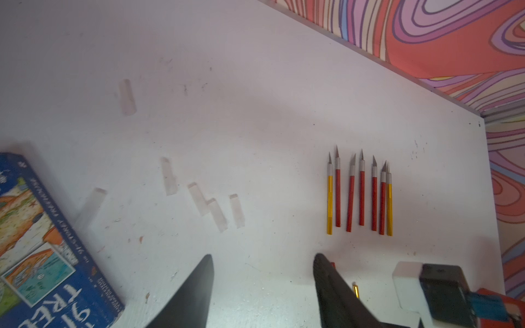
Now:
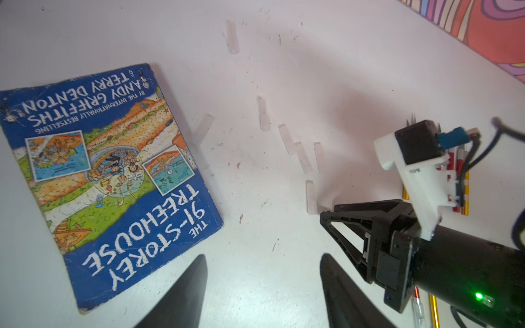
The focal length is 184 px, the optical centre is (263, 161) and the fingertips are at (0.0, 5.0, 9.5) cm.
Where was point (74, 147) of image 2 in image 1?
out of view
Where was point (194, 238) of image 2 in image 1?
out of view
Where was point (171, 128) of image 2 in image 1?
[41, 223]
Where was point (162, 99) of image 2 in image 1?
[27, 191]
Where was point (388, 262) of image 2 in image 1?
out of view
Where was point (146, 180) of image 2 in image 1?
[8, 294]
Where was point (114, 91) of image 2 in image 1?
out of view
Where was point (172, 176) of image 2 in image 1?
[44, 280]
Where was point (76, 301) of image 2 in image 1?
out of view
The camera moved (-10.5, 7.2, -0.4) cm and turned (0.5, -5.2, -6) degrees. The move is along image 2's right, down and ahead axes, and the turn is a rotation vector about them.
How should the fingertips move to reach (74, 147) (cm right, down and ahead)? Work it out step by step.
Same point in image 1: out of view, so can't triangulate
Estimated depth ≈ 17.2 cm
Right of the camera = (x − centre x) × depth ÷ focal length = (74 − 263) × 17.2 ÷ 184 = -17.7 cm
Down from the camera = (y − centre y) × depth ÷ focal length = (147 − 161) × 17.2 ÷ 184 = -1.3 cm
From the fingertips = (right, down, depth) − fingertips = (-17.7, -1.3, 17.2) − (0.0, 5.0, 9.5) = (-17.7, -6.3, 7.7) cm
Between the fingers? no
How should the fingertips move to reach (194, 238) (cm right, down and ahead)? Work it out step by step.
Same point in image 1: out of view, so can't triangulate
Estimated depth ≈ 19.2 cm
Right of the camera ≈ -7.3 cm
Down from the camera ≈ 7.6 cm
From the fingertips = (right, down, depth) − fingertips = (-7.3, 7.6, 19.2) − (0.0, 5.0, 9.5) = (-7.3, 2.6, 9.7) cm
Between the fingers? no
